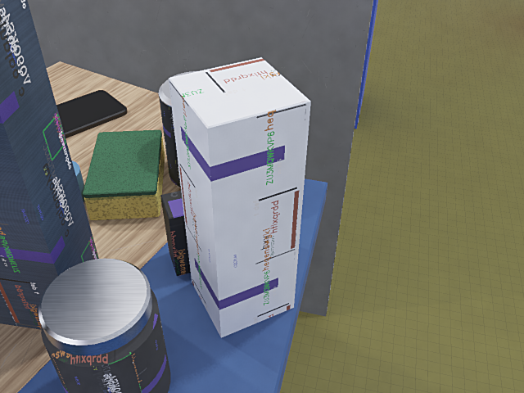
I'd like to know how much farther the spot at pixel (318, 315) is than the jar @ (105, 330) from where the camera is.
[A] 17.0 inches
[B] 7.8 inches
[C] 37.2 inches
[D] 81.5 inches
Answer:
C
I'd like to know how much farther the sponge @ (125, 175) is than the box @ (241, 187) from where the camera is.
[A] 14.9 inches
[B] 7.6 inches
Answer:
B
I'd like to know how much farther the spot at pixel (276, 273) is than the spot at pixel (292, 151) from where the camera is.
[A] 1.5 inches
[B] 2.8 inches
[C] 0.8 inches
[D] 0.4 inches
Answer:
B
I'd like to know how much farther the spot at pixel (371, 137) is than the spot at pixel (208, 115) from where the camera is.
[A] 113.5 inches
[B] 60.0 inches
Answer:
B
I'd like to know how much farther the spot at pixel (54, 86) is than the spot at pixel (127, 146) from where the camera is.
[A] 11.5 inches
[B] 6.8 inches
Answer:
B
